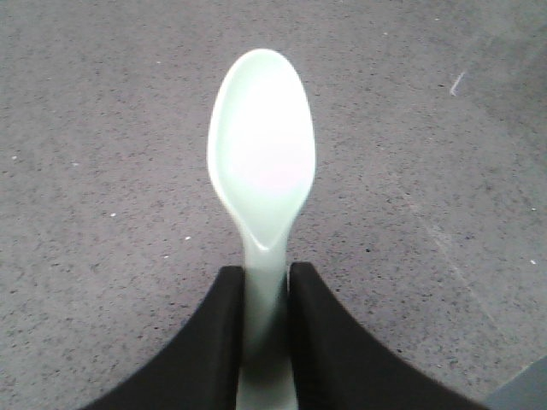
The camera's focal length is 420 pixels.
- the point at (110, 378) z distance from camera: 320 mm.
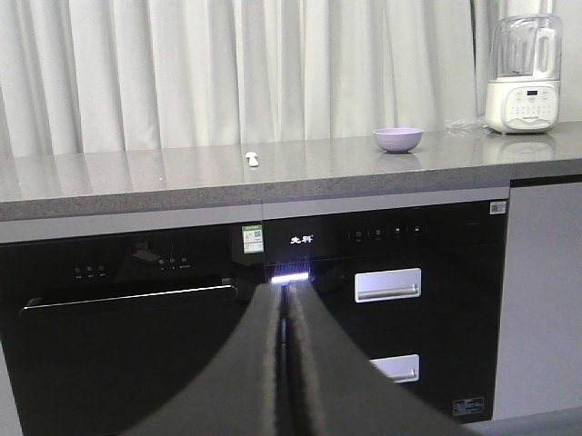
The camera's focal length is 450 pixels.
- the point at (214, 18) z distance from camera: 1466 mm.
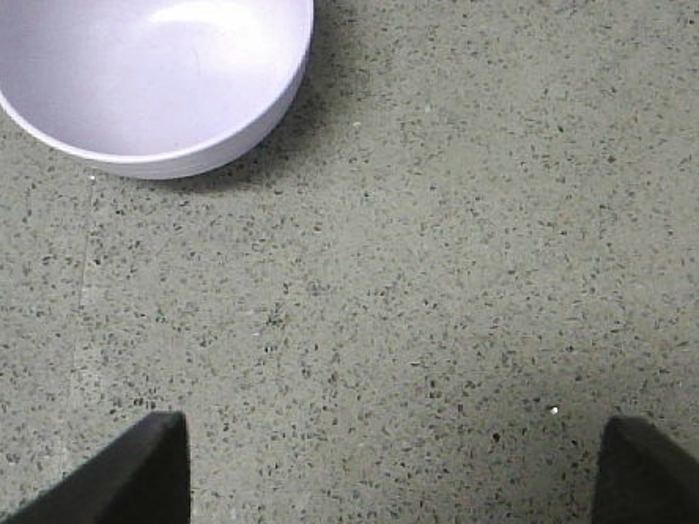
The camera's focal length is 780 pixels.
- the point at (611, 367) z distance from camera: 319 mm.
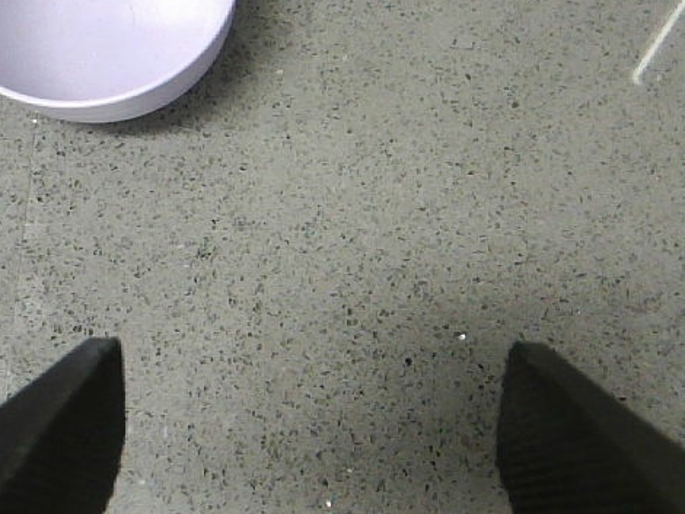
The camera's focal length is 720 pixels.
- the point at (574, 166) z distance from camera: 350 mm.
